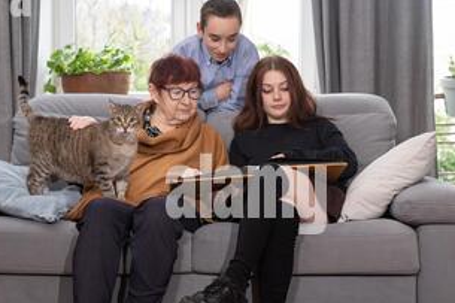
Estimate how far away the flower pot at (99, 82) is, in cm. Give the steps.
Opposite edges: (60, 82), (130, 82)
Real size: about 33.4 cm
Apparent size = 130 - 60 = 70 px
Focal length: about 890 px
Distance = focal length * real size / apparent size = 890 * 33.4 / 70 = 424.7 cm
